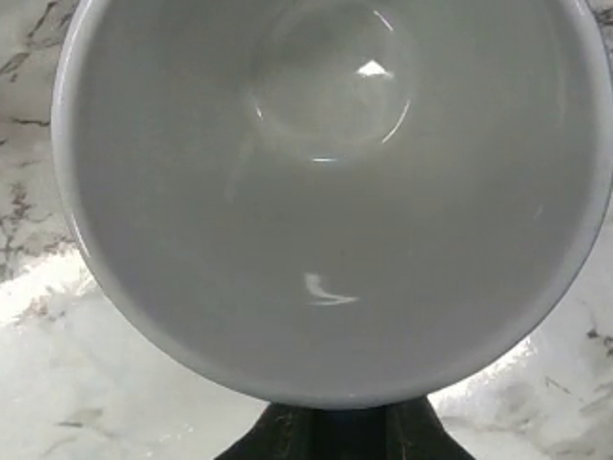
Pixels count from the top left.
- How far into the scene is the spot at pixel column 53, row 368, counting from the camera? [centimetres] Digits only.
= 24.0
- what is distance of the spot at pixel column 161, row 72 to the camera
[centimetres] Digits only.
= 10.1
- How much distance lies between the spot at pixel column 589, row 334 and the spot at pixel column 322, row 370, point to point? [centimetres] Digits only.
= 17.2
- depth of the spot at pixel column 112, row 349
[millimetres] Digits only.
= 240
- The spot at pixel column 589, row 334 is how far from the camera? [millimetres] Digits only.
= 238
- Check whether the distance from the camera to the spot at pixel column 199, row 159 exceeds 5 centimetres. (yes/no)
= Yes.
